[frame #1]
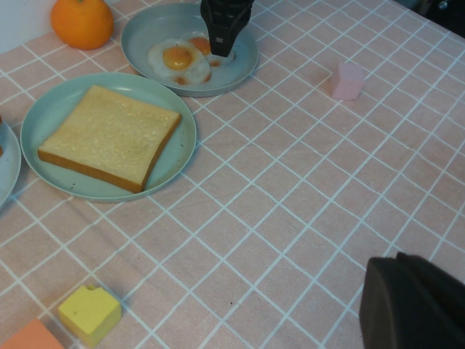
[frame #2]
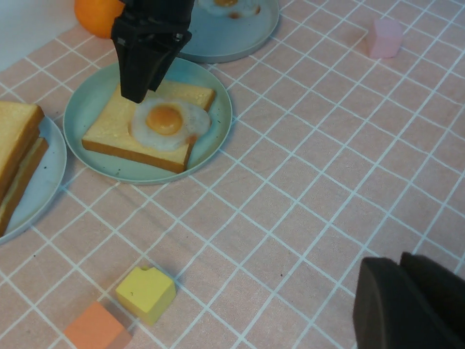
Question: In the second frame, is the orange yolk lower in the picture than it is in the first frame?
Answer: yes

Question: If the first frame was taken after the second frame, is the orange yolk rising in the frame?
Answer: yes

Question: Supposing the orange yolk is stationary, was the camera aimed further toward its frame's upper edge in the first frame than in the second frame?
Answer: no

